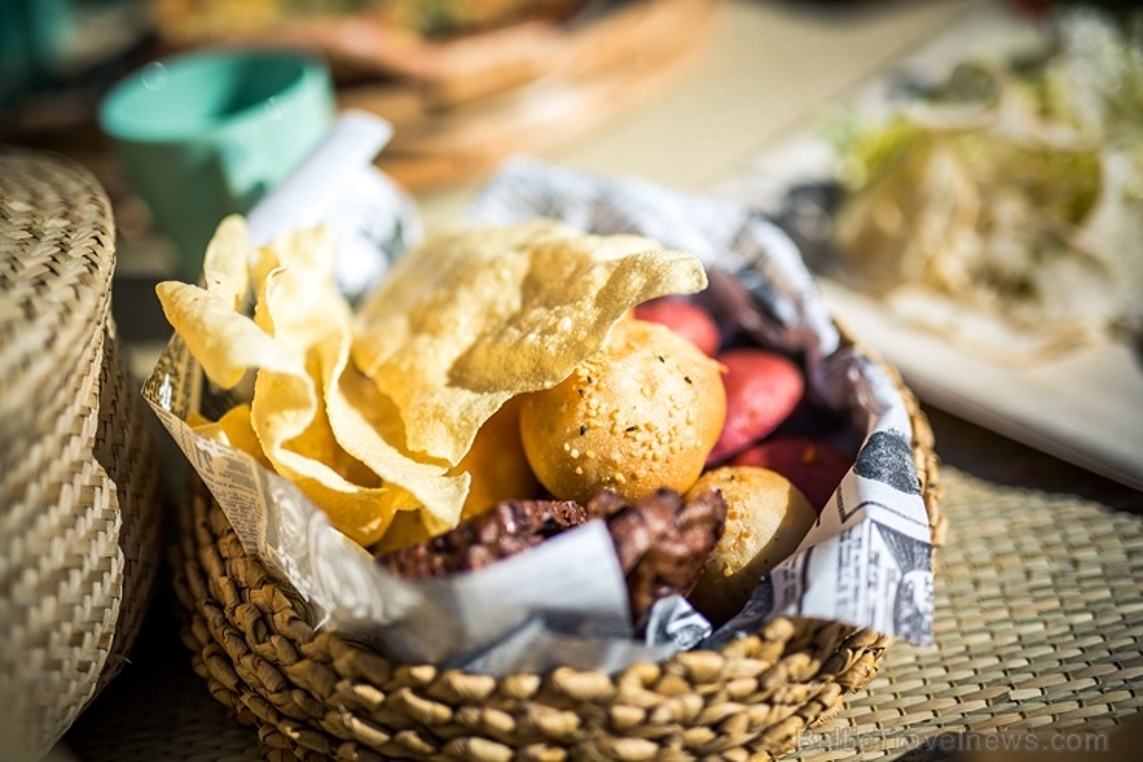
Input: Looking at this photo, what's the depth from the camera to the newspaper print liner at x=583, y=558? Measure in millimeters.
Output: 304 mm
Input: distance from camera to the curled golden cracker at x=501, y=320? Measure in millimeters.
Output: 404 mm
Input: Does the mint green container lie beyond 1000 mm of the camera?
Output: no
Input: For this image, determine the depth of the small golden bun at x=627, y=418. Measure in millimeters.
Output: 366 mm
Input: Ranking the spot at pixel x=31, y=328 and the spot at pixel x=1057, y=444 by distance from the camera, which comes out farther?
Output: the spot at pixel x=1057, y=444
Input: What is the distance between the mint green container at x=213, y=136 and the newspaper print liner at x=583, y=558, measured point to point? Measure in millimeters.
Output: 263 mm
